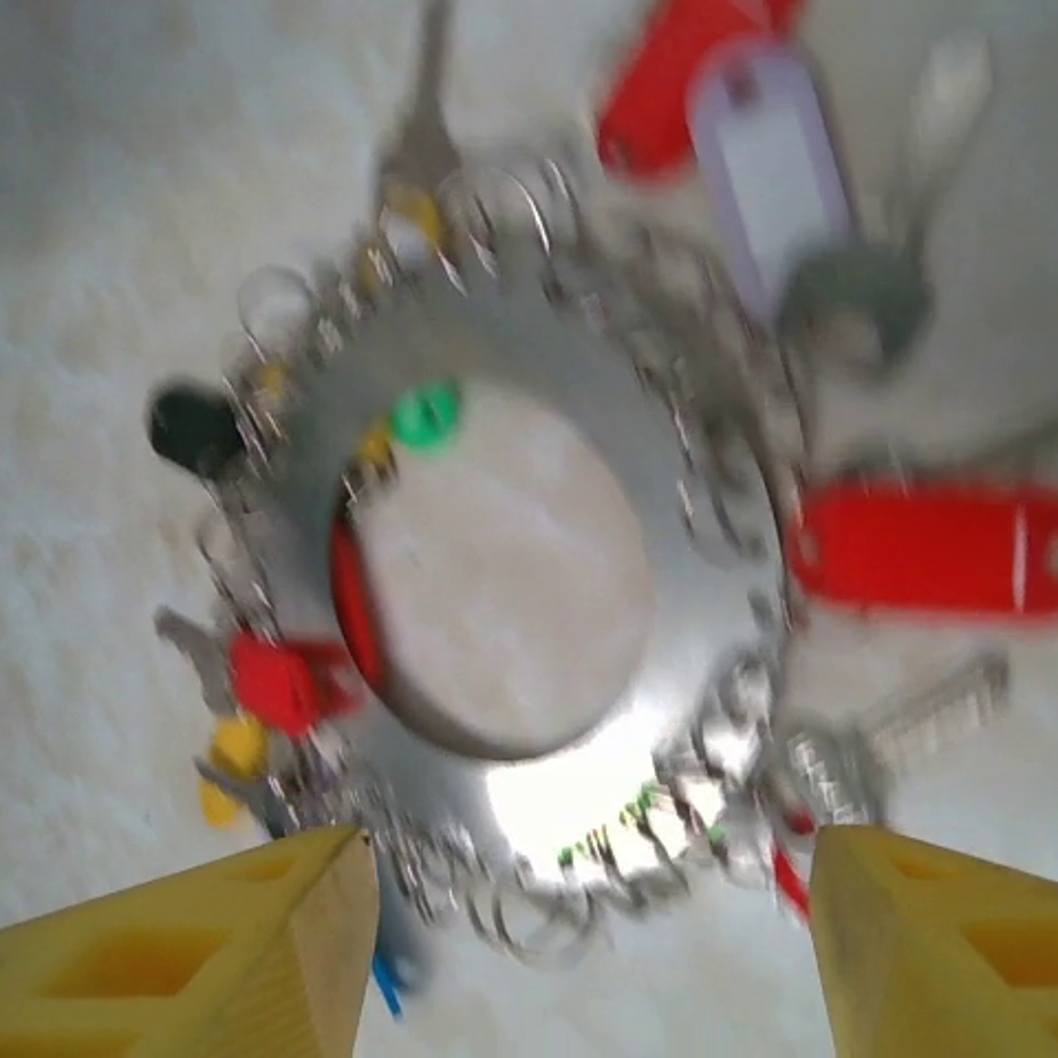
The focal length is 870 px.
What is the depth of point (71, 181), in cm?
27.6
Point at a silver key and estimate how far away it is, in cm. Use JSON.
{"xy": [179, 629], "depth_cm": 26.9}
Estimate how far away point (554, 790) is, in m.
0.191
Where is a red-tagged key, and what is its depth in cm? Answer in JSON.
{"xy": [953, 549], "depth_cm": 13.9}
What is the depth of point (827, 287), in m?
0.150
